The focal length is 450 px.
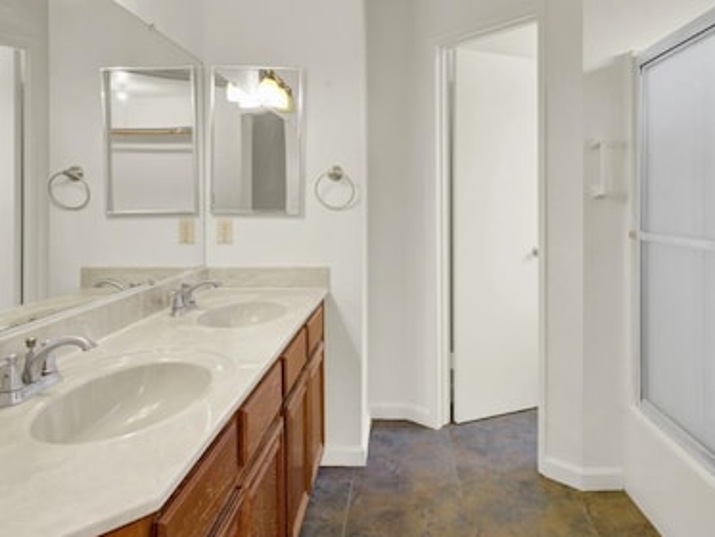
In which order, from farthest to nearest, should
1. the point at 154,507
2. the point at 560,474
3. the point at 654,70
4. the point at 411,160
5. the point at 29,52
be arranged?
the point at 411,160 > the point at 560,474 > the point at 654,70 > the point at 29,52 > the point at 154,507

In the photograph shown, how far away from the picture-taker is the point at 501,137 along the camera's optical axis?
2.53 meters

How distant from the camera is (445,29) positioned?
2.25m

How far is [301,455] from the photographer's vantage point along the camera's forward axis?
5.68 feet

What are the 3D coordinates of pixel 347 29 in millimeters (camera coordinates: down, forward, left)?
(-1130, 2016, 38)

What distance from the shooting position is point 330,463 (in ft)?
7.58

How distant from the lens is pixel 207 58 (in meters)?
2.10

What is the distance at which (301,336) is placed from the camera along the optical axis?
1.73 metres

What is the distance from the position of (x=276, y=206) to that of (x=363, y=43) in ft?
2.87

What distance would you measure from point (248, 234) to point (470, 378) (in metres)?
1.49

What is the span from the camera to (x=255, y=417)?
121 cm

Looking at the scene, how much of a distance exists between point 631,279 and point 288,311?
1.47 metres

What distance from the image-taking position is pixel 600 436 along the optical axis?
2.01m

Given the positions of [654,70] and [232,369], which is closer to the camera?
[232,369]

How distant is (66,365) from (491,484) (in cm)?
173

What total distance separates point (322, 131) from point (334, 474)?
1.59 metres

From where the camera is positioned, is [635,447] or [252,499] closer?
[252,499]

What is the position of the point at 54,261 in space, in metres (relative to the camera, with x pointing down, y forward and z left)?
(-0.03, 1.38, 0.85)

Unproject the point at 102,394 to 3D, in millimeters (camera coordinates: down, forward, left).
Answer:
(291, 1217, 608)

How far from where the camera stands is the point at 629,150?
1807 millimetres

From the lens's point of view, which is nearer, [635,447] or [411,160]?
[635,447]

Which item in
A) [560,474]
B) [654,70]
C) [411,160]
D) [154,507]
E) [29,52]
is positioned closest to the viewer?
[154,507]

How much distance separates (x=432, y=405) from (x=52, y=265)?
6.26 feet
